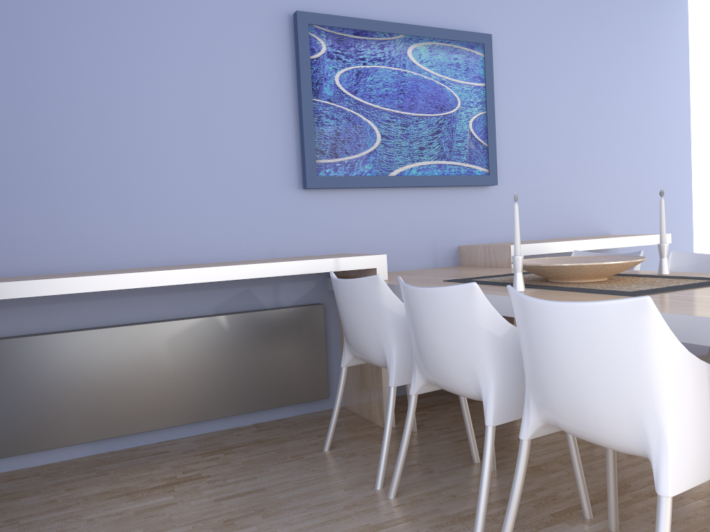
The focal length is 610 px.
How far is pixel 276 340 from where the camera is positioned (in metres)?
3.11

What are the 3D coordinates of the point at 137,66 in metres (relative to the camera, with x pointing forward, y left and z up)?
(2.86, 1.01, 0.93)

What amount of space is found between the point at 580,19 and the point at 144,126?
116 inches

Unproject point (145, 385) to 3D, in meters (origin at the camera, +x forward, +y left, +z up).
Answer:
(2.83, 0.97, -0.55)

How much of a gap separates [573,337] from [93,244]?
86.7 inches

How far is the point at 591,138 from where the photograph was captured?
164 inches

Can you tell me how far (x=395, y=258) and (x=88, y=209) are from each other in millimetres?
1623

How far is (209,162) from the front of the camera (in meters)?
3.02

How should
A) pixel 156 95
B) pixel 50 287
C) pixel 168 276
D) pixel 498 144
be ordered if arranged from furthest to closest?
pixel 498 144 > pixel 156 95 > pixel 168 276 > pixel 50 287

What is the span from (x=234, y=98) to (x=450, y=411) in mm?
1936

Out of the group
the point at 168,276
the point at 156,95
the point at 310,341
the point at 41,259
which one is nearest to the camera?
the point at 168,276

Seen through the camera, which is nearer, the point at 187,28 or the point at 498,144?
the point at 187,28

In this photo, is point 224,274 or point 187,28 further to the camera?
point 187,28

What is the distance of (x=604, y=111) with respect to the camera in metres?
4.23

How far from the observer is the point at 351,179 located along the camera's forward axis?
3.29m

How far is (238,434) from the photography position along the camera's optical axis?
118 inches

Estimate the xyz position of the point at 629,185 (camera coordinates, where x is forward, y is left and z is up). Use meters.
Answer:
(4.35, -1.94, 0.57)

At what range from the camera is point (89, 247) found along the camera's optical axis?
9.14ft

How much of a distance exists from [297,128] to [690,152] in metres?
3.17

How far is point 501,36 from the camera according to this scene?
12.5ft

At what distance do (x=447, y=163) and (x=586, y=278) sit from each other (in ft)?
4.85

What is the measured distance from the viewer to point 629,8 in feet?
14.1

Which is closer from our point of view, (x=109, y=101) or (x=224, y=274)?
(x=224, y=274)
